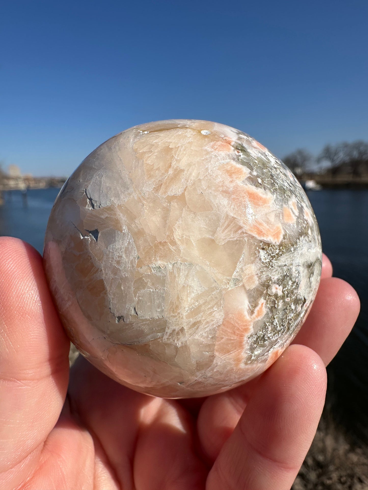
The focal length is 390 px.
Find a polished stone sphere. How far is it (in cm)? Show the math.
Position in the image: (183, 256)
Opposite edges: (173, 121), (191, 396)
Size in the image = √((191 - 173)² + (396 - 121)²) = 276 px
Actual size ≈ 6.4 cm
Depth = focal length · actual size / size in the image = 390 · 6.4 / 276 = 9.0 cm
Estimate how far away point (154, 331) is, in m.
0.088
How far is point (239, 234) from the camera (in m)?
0.089
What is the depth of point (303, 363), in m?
0.101
